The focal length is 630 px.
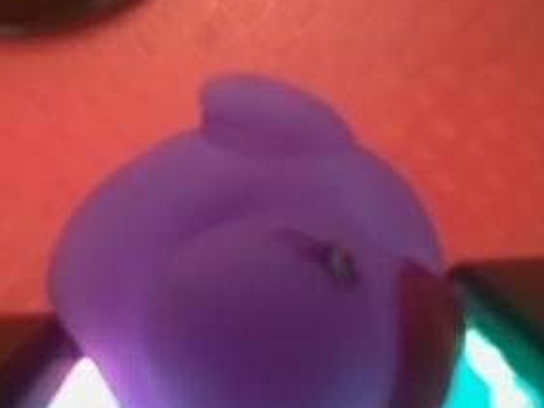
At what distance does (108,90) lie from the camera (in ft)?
0.411

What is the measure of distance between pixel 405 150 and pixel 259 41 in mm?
37

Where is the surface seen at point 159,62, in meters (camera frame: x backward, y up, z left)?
(-0.125, 0.028, 0.022)

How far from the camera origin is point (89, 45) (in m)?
0.123

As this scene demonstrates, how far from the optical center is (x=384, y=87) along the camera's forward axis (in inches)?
5.01

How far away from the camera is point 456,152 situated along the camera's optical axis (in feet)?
0.429

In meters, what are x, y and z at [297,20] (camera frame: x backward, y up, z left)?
(-0.124, 0.037, -0.005)

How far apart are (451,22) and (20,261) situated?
0.101 metres

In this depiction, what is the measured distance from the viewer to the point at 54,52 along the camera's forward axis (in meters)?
0.123

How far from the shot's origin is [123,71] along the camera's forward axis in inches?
4.91

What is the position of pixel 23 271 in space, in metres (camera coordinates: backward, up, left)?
(-0.131, -0.014, 0.051)

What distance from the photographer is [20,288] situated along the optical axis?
13.2cm

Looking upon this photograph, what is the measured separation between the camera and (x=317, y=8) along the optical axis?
0.124 meters

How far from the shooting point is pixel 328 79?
0.412ft
